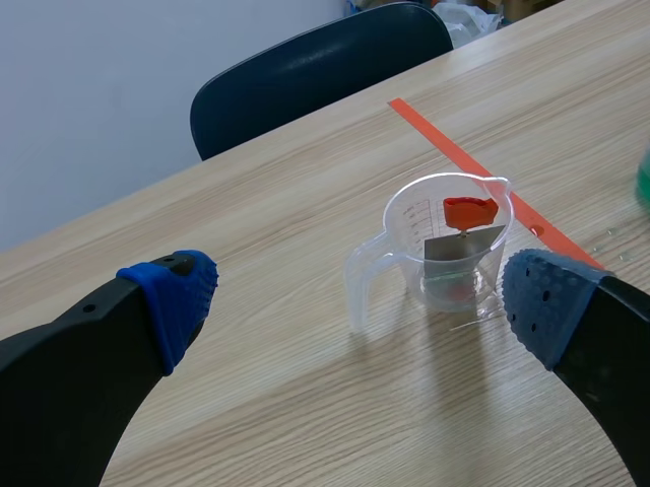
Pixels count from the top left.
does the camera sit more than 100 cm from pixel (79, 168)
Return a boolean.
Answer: False
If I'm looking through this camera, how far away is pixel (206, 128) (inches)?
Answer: Somewhere near 24 in.
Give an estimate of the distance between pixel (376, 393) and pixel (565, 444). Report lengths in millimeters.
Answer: Just about 129 mm.
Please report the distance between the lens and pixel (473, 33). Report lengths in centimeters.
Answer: Somewhere near 211 cm.
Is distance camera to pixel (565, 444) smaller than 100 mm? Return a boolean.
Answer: False
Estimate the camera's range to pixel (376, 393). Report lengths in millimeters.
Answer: It's about 310 mm away.
